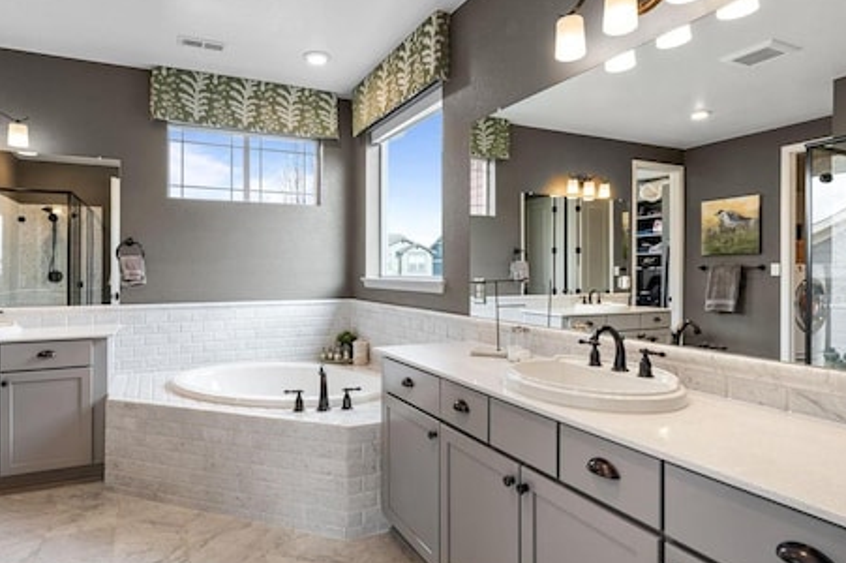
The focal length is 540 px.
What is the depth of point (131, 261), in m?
3.719
